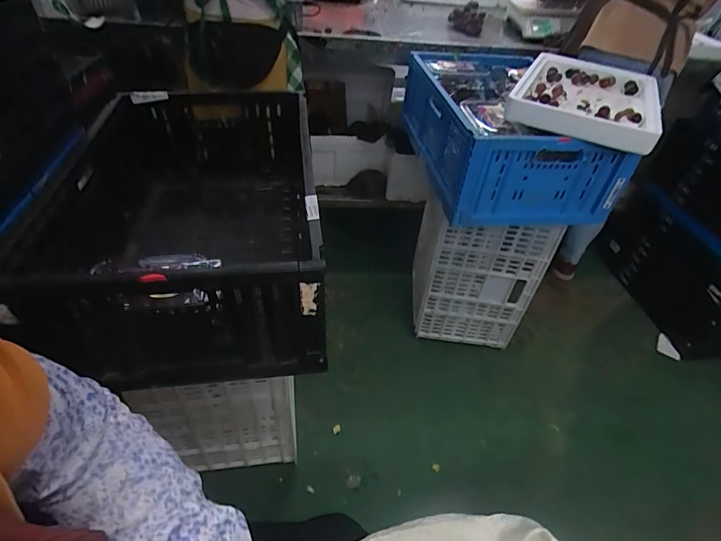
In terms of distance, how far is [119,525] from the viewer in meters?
0.32

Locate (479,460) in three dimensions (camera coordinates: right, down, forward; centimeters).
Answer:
(35.1, 56.0, 124.0)

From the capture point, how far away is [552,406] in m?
1.38

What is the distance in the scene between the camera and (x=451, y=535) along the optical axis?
0.51 meters

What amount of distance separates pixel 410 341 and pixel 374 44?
1.07 m

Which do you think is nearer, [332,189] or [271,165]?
[271,165]

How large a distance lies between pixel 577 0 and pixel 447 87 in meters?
0.93

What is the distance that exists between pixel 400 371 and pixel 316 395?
11.82 inches

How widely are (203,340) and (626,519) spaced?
1.23m

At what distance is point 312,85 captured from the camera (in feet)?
7.75

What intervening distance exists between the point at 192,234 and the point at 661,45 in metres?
1.46

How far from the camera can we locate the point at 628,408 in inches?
55.53

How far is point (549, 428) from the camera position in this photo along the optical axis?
131.7 cm

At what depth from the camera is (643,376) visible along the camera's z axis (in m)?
1.54

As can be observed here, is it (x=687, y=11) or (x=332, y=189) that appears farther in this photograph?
(x=332, y=189)

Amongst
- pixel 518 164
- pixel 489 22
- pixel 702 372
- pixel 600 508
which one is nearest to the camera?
pixel 518 164

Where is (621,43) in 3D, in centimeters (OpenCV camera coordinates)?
(80.7, -70.2, 129.8)

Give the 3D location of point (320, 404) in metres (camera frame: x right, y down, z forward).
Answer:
(-0.127, 0.422, 1.323)

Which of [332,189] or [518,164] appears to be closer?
[518,164]

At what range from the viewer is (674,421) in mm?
1393

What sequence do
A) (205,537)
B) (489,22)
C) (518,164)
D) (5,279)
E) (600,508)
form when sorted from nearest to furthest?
(205,537) < (5,279) < (518,164) < (600,508) < (489,22)

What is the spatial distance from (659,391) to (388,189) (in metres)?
1.30

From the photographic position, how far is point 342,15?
6.549 feet
